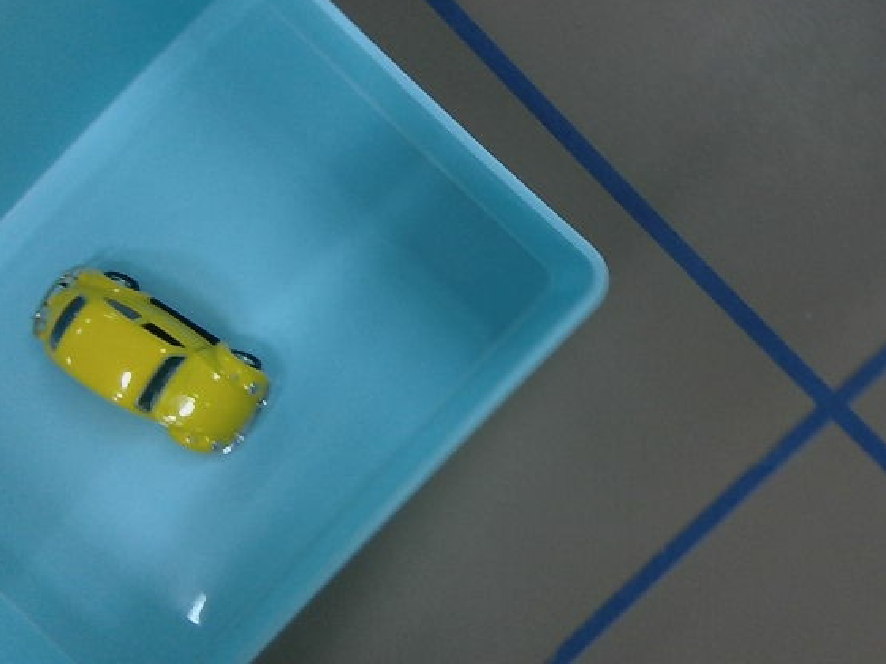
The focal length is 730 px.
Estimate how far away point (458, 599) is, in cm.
36.9
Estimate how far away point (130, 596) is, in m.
0.37
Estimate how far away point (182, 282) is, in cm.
36.4
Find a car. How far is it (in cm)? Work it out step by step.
Pixel: (136, 351)
Edge pixels: (47, 292), (251, 423)
Size in the image = √((251 − 47)² + (423 − 292)²) = 242 px
True size ≈ 11.8 cm
Depth = focal length × true size / size in the image = 730 × 11.8 / 242 = 35.6 cm
